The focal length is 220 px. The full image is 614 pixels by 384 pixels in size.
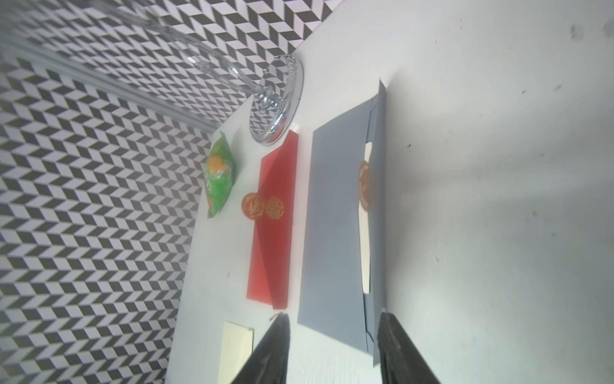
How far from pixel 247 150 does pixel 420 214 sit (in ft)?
1.220

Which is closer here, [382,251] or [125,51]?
[382,251]

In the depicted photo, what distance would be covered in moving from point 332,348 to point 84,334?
0.678 m

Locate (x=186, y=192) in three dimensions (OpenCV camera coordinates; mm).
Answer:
(-414, -21, 655)

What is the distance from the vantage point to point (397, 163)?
0.181 meters

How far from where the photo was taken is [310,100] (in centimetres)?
30.1

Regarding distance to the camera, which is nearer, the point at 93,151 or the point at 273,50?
the point at 273,50

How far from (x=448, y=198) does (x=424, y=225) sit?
0.024m

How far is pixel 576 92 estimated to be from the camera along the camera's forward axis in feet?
0.372

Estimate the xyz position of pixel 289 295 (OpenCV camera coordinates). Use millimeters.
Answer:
(-38, 105, 252)

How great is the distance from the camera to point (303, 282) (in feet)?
0.786

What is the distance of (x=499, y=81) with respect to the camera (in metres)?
0.140

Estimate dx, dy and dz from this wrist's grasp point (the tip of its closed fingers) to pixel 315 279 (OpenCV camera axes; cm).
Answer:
(-0.7, 2.7, 13.1)

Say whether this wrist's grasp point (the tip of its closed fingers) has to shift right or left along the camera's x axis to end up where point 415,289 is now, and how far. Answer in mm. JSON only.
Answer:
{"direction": "right", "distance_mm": 65}

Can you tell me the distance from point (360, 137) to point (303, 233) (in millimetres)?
120

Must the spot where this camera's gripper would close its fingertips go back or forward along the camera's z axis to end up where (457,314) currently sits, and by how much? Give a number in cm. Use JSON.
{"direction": "forward", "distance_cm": 3.7}

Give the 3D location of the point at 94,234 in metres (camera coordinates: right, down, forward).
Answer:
(-0.555, 0.076, 0.520)

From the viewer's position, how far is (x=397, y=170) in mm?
181

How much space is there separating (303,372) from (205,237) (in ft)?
1.416

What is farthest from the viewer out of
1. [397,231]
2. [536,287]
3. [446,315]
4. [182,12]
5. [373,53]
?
[182,12]

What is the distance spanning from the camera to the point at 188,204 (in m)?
0.658

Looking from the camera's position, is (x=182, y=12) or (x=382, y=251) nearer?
(x=382, y=251)

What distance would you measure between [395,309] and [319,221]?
111 mm

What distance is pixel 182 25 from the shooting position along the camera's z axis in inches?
14.90

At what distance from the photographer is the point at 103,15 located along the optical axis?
0.380m

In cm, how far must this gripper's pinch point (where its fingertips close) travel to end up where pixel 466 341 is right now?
9.3

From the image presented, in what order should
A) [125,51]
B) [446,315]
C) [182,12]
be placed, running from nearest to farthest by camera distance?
[446,315], [182,12], [125,51]
